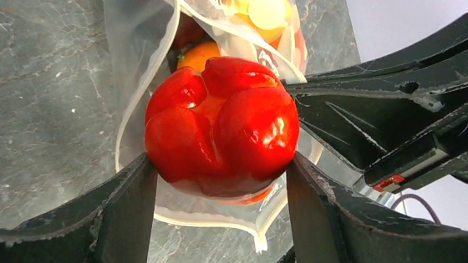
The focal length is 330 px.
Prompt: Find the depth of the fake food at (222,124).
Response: roughly 11.7cm

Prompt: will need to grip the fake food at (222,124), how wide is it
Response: roughly 6.0cm

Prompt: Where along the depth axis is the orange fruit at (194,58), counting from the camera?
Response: roughly 28.0cm

